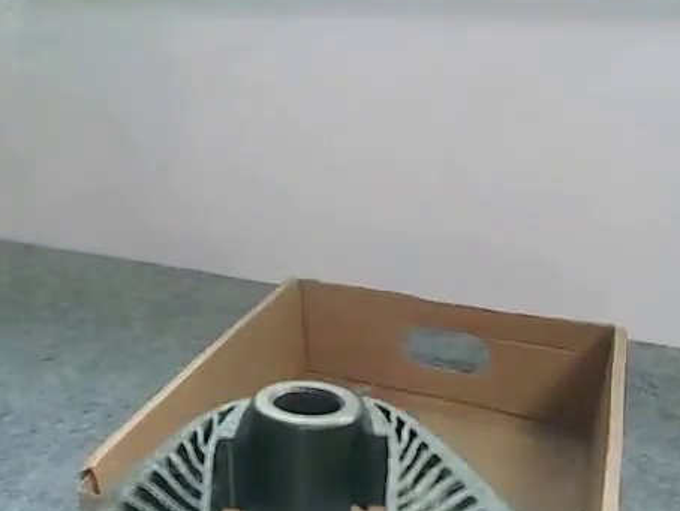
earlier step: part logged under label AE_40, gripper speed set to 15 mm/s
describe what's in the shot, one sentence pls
A gripper with ribbed fingers and a dark cylindrical part with a round hole in its top are in front of a brown cardboard box with a handle cutout, on a grey speckled surface against a pale wall.
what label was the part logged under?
AE_40
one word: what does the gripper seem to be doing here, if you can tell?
unclear
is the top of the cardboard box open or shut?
open
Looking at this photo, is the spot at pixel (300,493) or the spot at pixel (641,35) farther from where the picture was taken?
Of the spot at pixel (300,493) and the spot at pixel (641,35), the one with the larger depth is the spot at pixel (641,35).
